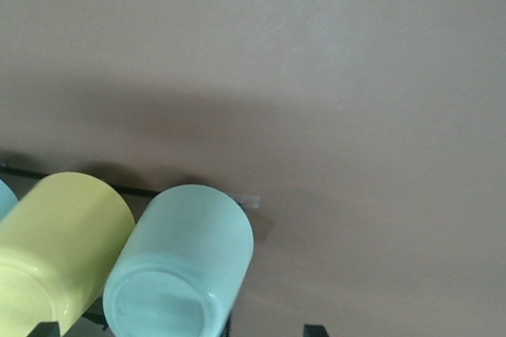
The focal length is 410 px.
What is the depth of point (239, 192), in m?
0.338
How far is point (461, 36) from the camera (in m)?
0.294
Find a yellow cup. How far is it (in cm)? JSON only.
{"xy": [42, 265], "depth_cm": 18.9}
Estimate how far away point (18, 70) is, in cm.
32.1
